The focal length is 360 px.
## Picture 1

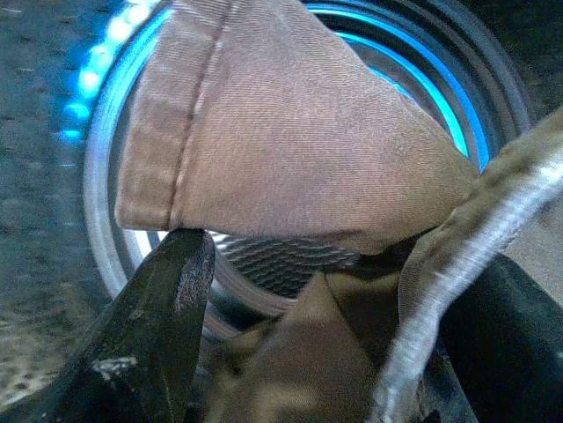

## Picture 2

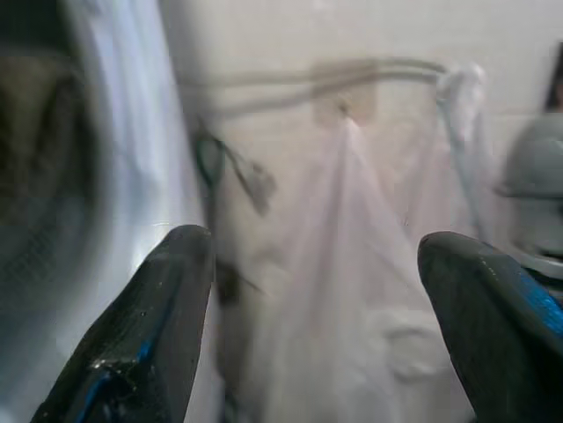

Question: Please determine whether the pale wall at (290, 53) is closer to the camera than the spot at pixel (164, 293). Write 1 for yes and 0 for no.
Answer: 0

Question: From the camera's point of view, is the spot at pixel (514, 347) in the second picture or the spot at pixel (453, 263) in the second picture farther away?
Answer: spot at pixel (453, 263) in the second picture

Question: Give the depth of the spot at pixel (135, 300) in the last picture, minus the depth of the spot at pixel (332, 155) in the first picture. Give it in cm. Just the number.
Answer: -2.4

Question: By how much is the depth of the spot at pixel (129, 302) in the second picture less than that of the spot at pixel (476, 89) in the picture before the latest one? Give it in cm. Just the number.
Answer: 40.8

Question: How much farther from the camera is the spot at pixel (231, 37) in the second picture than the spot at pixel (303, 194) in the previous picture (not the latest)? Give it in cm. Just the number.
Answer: 34.0

